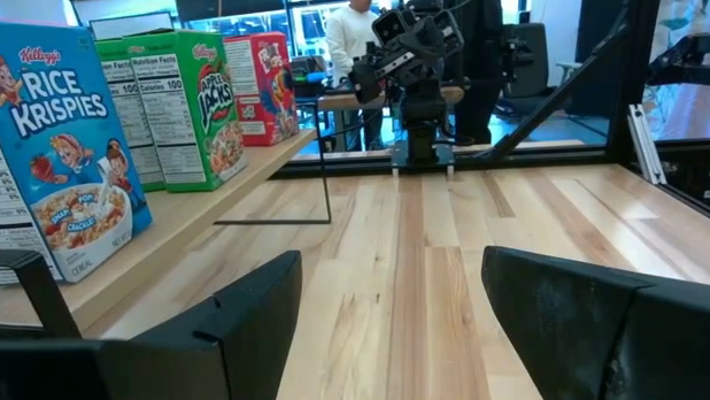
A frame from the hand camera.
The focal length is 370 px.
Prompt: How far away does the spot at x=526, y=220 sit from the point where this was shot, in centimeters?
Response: 52.2 centimeters.

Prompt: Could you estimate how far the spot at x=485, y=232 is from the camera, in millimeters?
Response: 503 millimeters.

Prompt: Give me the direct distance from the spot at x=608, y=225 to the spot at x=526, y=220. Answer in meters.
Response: 0.100 meters.

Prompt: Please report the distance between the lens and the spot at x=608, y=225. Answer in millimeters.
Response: 487 millimeters.

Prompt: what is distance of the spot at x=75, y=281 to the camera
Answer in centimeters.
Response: 18.8 centimeters.

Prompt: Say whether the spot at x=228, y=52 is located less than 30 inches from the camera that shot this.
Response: Yes.

